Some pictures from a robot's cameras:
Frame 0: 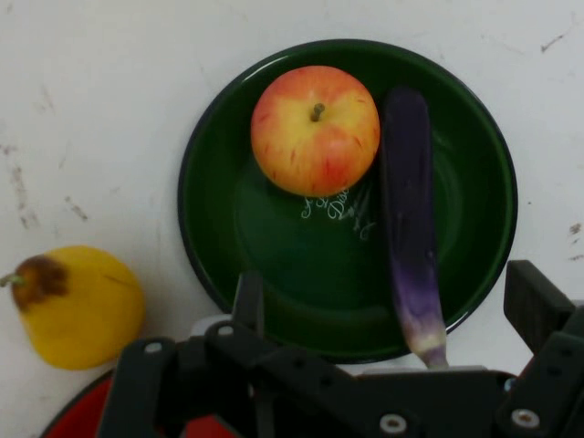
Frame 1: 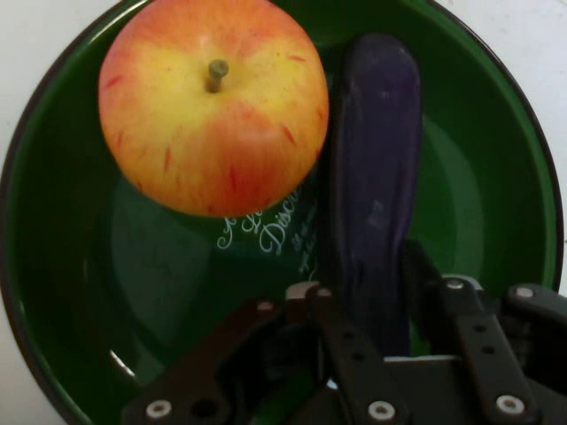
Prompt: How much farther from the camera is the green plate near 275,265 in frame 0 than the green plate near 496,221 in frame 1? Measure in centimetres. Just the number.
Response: 14.8

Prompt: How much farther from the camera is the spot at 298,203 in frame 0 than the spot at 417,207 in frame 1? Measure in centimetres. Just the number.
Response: 14.8

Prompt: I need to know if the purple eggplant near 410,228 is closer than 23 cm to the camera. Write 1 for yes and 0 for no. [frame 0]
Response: 0

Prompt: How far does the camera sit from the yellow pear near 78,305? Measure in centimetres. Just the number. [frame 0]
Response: 31.0

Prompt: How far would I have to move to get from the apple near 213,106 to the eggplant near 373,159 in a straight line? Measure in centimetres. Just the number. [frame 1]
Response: 6.4

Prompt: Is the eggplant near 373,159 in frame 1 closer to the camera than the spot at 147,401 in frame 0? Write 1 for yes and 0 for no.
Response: 0

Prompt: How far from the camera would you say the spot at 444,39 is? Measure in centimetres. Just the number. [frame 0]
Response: 43.0

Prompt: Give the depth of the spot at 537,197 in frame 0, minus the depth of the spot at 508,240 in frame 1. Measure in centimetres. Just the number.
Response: 16.3

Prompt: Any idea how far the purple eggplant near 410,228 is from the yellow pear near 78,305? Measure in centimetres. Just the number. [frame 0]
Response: 19.8

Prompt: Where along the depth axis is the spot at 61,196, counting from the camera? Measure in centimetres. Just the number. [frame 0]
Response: 40.9

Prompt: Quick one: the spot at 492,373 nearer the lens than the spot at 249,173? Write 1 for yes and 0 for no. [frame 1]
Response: 1

